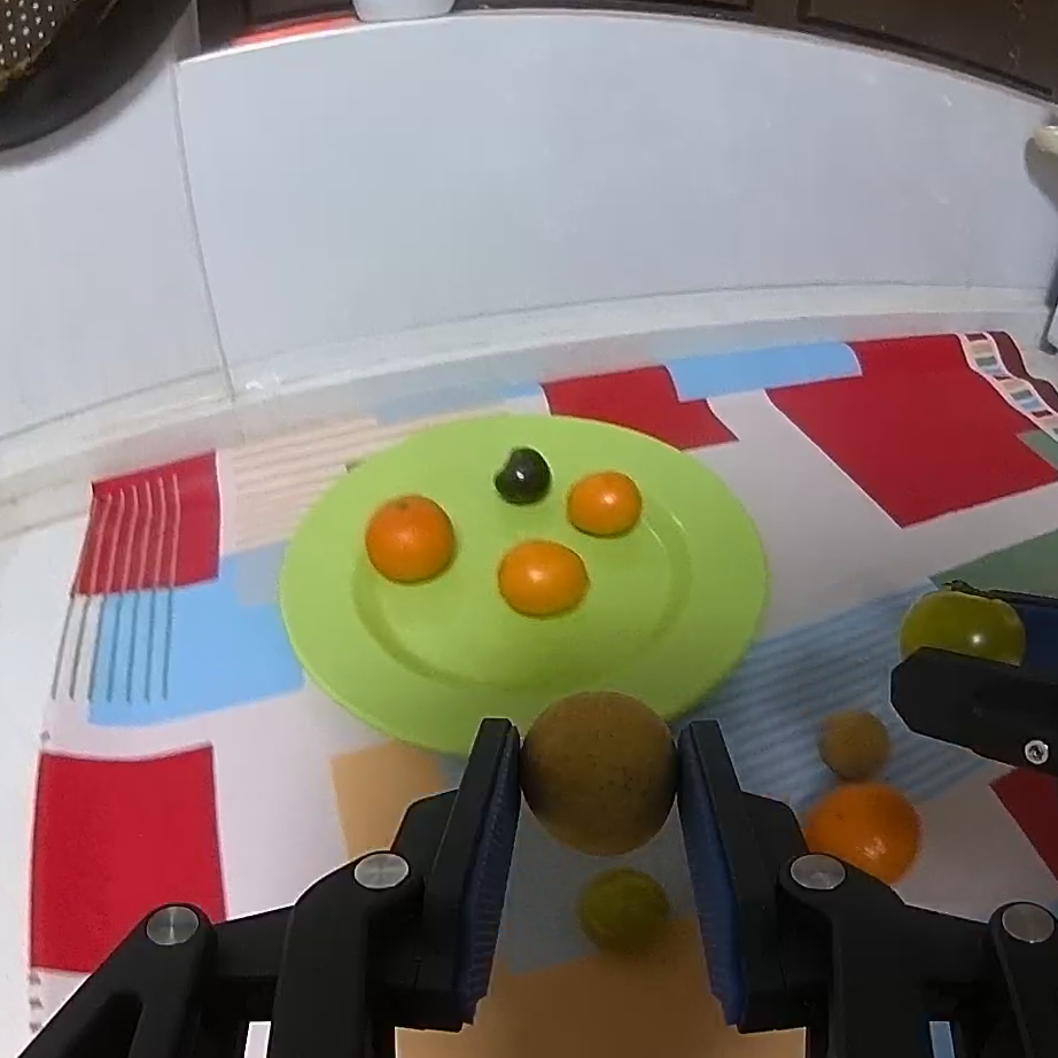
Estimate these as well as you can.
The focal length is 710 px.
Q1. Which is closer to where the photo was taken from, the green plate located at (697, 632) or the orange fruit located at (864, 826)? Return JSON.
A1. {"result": "orange fruit"}

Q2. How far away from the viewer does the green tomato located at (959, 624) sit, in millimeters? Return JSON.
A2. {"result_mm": 144}

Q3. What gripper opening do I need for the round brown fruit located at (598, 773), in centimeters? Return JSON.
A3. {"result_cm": 2.5}

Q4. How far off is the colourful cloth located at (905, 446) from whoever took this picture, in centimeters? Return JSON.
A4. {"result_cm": 42.7}

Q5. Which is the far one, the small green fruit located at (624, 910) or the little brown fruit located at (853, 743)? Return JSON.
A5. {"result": "little brown fruit"}

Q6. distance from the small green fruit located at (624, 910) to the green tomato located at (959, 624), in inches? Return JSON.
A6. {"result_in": 4.9}

